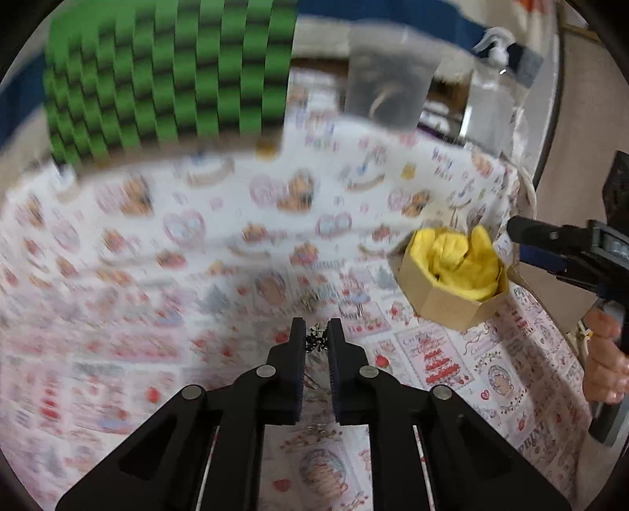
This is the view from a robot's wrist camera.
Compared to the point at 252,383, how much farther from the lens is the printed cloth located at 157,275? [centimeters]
That's about 13.6 centimeters.

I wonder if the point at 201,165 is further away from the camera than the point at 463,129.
no

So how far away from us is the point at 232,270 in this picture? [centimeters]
22.8 centimeters from the camera.

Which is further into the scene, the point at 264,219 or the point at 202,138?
That would be the point at 264,219.

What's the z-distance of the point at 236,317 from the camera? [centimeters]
I'd say 19.3 centimeters.

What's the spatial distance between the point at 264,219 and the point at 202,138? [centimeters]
I get 8.5 centimeters.

